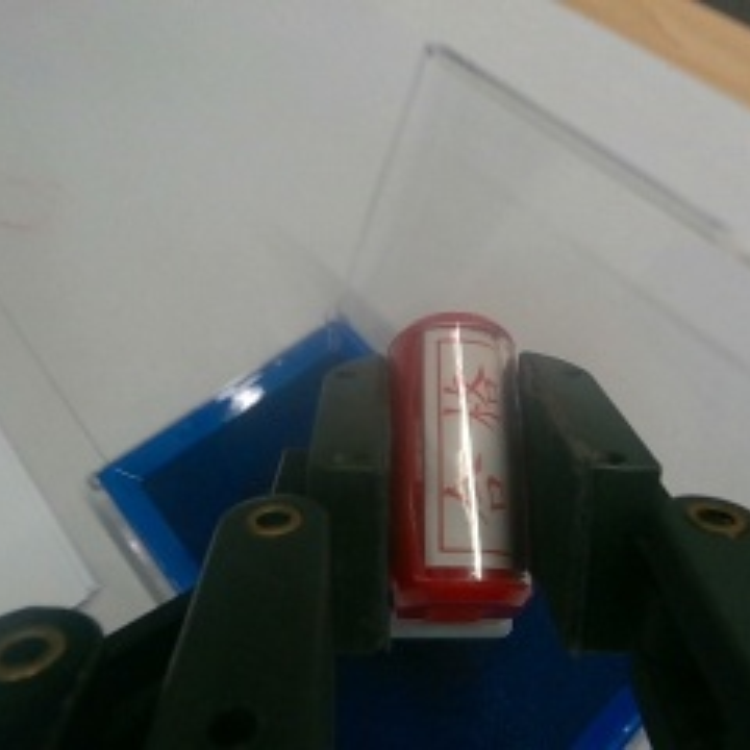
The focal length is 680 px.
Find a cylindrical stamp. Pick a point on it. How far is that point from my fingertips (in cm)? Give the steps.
Where the fingertips would meet: at (446, 413), depth ≈ 11.2 cm
Cylindrical stamp: at (460, 579), depth ≈ 8.5 cm
Forward = object depth - fingertip depth = 8.5 - 11.2 = -2.7 cm
Right of the fingertips ≈ 0.0 cm
Down from the fingertips ≈ 1.9 cm
Distance = √(forward² + right² + down²) = √((-2.7)² + 0.0² + 1.9²) = 3.3 cm
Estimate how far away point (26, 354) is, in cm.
21.9
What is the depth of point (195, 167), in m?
0.271
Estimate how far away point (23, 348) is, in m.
0.220
